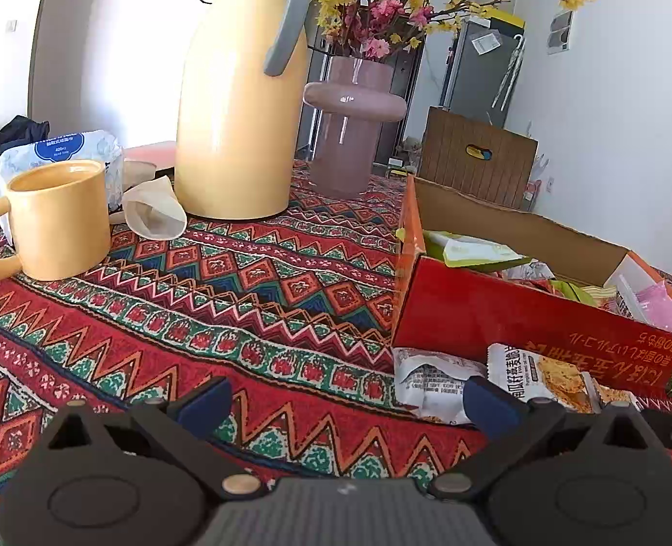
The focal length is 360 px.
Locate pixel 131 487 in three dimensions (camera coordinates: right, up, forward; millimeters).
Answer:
(-38, -38, 50)

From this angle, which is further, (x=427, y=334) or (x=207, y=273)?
(x=207, y=273)

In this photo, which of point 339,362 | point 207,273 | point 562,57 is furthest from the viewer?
point 562,57

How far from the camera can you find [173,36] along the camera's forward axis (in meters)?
2.22

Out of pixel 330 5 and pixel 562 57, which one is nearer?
pixel 330 5

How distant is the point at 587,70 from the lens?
1326 mm

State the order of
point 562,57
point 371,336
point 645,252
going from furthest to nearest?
point 562,57
point 645,252
point 371,336

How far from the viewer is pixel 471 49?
2.43m

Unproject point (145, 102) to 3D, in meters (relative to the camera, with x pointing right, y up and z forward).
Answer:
(-1.599, 1.437, 2.491)

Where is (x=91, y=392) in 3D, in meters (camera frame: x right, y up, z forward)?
(-0.131, -0.061, 0.153)

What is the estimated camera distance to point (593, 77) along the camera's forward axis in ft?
4.18

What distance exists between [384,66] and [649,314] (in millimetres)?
433

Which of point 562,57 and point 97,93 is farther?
point 97,93

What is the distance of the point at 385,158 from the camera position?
12.358 ft

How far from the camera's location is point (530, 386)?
16.5 centimetres

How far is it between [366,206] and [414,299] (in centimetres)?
30.0

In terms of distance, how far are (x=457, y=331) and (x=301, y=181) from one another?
0.40m

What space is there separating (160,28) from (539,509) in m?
3.31

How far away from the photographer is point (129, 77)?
2.40 meters

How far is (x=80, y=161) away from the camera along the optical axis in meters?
0.26

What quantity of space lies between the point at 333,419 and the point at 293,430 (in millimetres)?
22

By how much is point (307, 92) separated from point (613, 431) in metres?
0.49

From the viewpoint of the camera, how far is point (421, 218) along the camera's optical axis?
1.351 feet
